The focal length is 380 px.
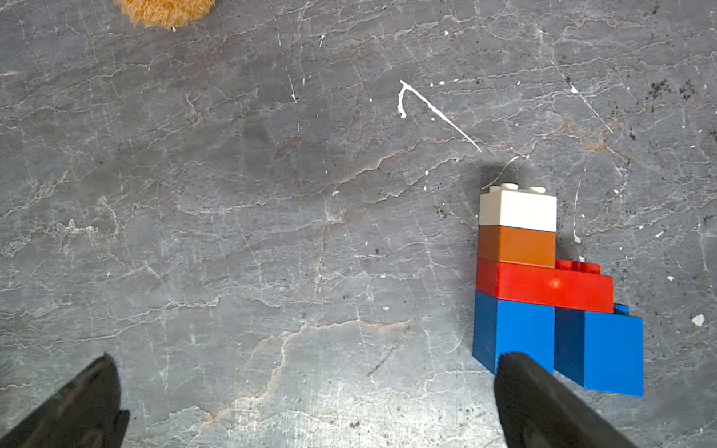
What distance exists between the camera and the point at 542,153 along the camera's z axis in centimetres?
26.9

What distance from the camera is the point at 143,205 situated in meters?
0.244

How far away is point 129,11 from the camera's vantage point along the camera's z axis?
8.07 inches

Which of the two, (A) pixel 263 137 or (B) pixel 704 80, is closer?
(A) pixel 263 137

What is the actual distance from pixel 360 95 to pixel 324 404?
7.44 inches

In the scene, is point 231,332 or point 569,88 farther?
point 569,88

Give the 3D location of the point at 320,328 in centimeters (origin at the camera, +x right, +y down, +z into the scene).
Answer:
(-2.6, 6.1, 25.5)

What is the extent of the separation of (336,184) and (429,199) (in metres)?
0.062

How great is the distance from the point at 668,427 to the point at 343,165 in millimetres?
245

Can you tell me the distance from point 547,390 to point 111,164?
0.266m

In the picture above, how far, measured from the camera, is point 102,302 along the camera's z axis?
242mm

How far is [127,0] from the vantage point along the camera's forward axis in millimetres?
200

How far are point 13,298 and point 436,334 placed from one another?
0.910 ft

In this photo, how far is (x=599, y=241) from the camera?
0.272 m

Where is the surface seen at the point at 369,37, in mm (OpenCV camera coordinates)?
(7, -124, 259)

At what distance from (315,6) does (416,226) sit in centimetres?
16.1

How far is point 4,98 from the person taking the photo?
235 mm

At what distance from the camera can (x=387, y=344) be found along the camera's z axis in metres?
0.259

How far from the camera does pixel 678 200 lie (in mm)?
277

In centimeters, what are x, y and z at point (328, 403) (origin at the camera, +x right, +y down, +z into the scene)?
(-2.1, 10.2, 25.5)
